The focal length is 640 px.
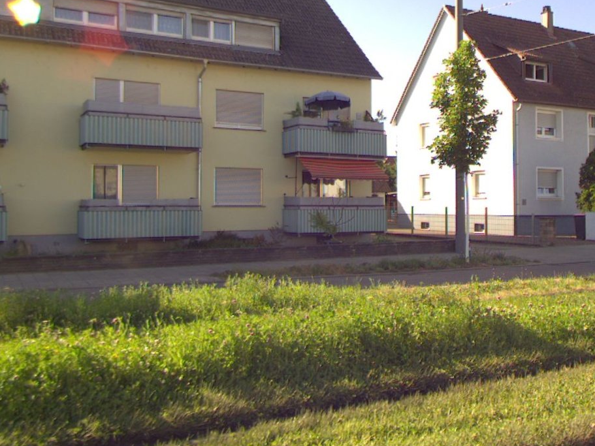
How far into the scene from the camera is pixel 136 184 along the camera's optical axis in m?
22.3

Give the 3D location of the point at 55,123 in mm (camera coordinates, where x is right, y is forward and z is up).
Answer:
(-7663, 21038, 3078)

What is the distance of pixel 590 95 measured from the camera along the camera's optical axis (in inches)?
1261

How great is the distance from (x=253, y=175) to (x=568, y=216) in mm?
17010

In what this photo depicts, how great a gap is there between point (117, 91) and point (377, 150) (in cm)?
972

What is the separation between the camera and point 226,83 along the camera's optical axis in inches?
925

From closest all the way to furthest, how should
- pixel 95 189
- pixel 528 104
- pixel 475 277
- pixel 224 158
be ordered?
pixel 475 277 → pixel 95 189 → pixel 224 158 → pixel 528 104

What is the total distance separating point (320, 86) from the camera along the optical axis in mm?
25183

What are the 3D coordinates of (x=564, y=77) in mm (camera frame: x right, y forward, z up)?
(13964, 32228, 7277)

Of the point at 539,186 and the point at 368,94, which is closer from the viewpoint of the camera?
the point at 368,94

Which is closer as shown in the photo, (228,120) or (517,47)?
(228,120)

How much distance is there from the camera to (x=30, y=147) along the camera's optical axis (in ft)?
68.1

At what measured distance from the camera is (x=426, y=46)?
3525cm

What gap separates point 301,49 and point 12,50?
10150 mm

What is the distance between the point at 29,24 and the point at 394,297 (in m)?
16.2

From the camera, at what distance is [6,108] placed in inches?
802

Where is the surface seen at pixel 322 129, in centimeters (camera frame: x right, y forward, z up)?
(97, 2376, 335)

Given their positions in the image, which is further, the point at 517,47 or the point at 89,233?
the point at 517,47

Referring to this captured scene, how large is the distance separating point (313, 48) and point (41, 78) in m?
10.1

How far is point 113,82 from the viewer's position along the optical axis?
2184 cm

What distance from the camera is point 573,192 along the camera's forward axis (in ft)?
93.7

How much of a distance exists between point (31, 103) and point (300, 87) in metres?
9.48

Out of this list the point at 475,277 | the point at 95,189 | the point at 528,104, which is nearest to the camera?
the point at 475,277
